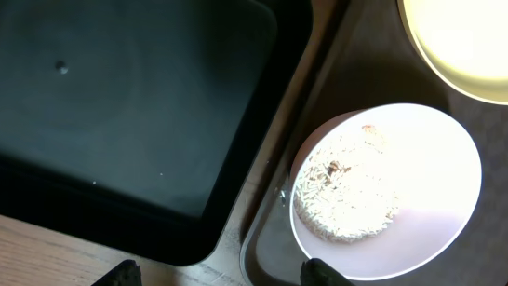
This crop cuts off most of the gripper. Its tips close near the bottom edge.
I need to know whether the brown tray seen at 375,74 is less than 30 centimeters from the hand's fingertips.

yes

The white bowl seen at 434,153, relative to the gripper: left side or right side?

right

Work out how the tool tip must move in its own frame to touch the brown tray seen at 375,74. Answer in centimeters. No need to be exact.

right: 11 centimeters, up: 4 centimeters, forward: 14 centimeters

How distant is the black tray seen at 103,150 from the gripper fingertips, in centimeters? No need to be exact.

16 centimeters

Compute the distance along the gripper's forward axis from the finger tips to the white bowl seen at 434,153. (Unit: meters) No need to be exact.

0.12 meters

